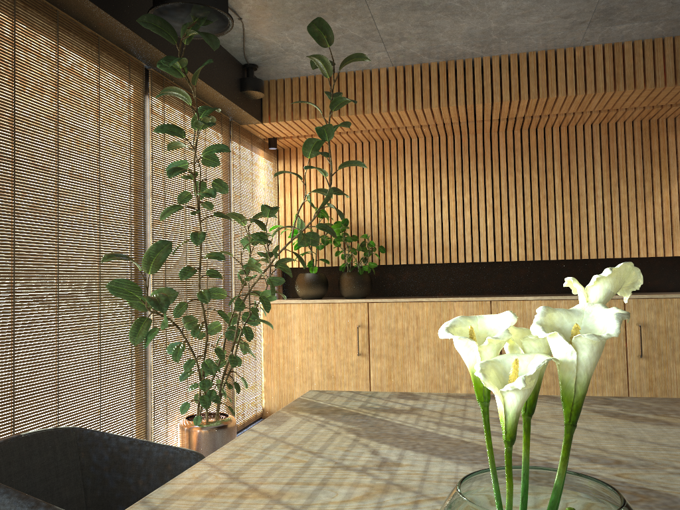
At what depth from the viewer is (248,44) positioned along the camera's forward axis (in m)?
5.01

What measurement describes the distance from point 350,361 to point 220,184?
2652mm

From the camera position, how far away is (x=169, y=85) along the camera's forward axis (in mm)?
4633

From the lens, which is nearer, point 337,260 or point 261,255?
point 261,255

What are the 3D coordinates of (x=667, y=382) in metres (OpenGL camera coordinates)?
(3.02, -1.18, -5.43)

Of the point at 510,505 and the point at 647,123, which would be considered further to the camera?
the point at 647,123

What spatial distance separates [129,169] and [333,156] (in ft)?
10.0

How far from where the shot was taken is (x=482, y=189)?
6.48 meters

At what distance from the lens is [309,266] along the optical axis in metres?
6.77

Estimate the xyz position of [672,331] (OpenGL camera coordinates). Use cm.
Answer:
(307, -70, -544)

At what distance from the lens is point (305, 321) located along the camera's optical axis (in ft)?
20.6

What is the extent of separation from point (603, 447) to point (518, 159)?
5005 millimetres

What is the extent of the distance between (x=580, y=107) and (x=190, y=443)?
15.0 ft

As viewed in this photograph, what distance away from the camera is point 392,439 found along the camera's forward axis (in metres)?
1.95

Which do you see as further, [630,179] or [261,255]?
[630,179]

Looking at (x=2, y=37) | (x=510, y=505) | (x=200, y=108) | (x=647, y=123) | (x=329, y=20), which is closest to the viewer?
(x=510, y=505)

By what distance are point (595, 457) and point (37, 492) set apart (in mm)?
1860

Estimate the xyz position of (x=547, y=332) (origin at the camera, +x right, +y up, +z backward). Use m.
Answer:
(0.28, -0.10, -0.79)

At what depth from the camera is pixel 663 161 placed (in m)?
6.07

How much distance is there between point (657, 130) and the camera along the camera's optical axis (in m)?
6.28

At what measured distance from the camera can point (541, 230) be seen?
20.8 ft

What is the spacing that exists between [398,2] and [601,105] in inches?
96.0

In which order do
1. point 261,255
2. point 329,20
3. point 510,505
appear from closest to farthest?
1. point 510,505
2. point 329,20
3. point 261,255
